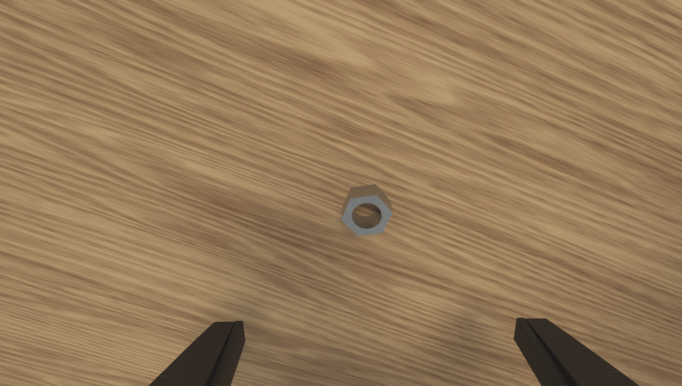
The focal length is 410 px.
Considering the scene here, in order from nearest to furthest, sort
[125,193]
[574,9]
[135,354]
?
[574,9] → [125,193] → [135,354]

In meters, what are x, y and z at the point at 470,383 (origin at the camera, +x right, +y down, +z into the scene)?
(0.063, 0.093, 0.201)

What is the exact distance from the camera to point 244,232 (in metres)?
0.163

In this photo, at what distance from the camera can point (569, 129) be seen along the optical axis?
0.454 feet

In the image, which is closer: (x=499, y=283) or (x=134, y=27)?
(x=134, y=27)

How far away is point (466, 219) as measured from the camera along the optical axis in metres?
0.157

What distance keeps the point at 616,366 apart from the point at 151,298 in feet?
0.703

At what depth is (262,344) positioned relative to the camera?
0.194m

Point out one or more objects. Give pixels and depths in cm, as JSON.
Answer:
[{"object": "nut", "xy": [370, 221], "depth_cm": 15.4}]

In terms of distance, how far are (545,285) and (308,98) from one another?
0.122 metres

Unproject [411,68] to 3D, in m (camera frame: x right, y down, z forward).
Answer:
(0.022, -0.039, 0.131)

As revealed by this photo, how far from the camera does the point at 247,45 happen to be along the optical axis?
12.9cm

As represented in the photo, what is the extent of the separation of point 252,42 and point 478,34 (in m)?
0.069

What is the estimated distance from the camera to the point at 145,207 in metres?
0.159

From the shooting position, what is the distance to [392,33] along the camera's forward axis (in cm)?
12.6

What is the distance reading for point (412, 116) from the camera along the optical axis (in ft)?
0.454

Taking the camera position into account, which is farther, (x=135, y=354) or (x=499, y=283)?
(x=135, y=354)

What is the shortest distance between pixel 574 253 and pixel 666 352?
7.7 centimetres
